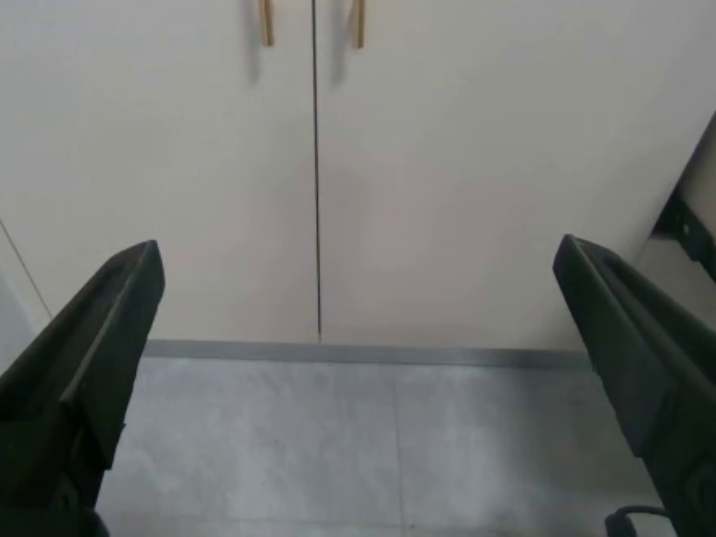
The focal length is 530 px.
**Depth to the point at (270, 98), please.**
about 19.3 in

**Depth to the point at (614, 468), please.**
about 30.3 in

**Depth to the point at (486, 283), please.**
about 25.5 in

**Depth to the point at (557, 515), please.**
about 28.3 in

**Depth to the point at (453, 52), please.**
about 18.4 in

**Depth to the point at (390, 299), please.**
about 26.4 in

